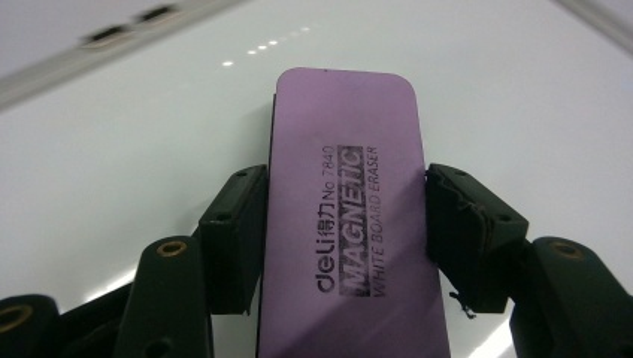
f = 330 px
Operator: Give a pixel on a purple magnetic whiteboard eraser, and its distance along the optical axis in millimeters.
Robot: (344, 217), 87 mm
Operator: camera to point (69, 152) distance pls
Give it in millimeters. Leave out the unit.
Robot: 133
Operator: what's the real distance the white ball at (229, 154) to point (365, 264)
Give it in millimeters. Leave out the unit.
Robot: Not in the image.
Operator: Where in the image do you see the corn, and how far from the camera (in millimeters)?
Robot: Not in this picture.
